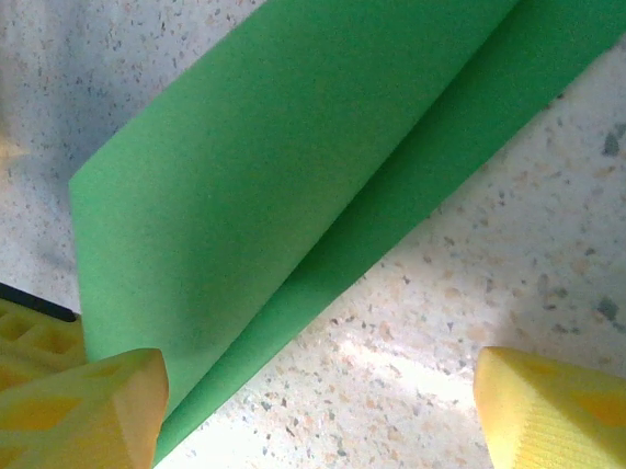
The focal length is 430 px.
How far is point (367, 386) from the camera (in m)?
0.120
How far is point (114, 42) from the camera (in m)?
0.174
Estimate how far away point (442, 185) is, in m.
0.095
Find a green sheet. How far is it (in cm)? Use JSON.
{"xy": [151, 290], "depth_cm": 9.3}
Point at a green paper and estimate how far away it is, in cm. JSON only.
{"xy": [200, 206], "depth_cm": 8.4}
